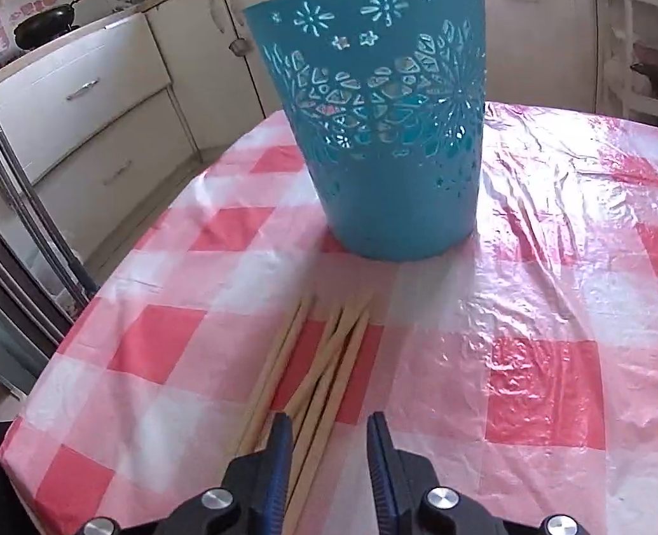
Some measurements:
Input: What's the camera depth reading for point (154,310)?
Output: 24.6 cm.
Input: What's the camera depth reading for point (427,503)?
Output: 6.6 cm.
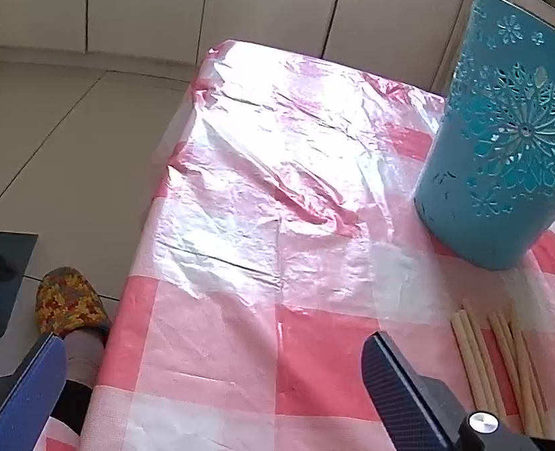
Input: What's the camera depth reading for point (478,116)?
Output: 21.6 cm.
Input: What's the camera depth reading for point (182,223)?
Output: 21.3 cm.
